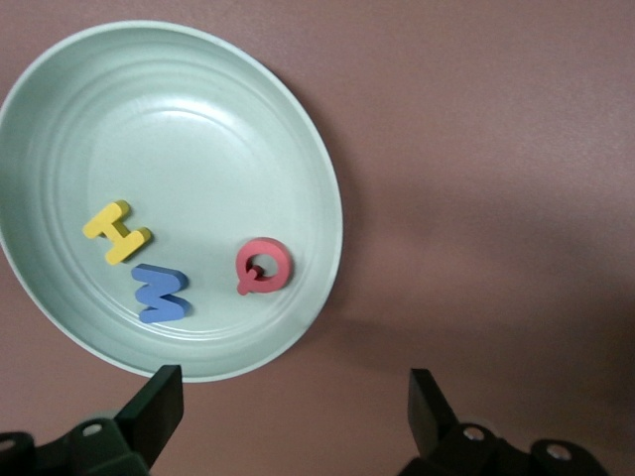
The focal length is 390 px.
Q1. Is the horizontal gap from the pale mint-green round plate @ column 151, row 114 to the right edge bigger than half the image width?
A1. yes

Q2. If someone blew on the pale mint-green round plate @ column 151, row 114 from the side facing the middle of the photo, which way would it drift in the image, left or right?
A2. left

